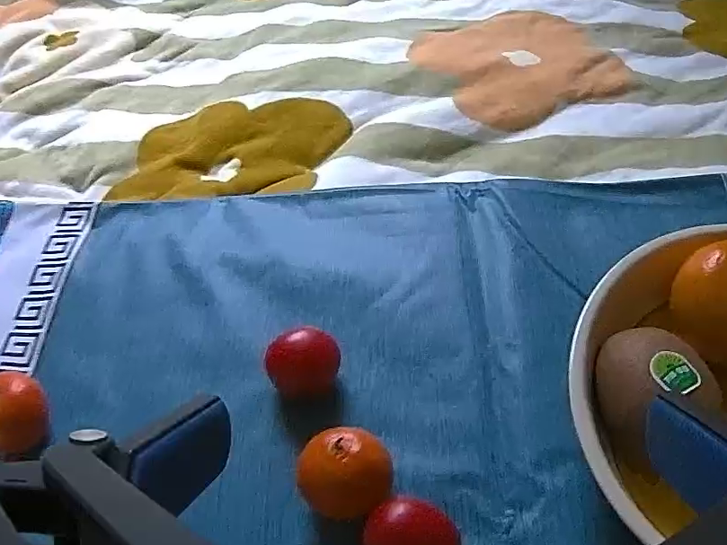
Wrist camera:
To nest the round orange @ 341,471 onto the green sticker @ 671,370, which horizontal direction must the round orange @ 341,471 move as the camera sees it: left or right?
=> Right
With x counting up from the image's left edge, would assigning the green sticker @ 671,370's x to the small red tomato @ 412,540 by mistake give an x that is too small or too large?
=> Too large
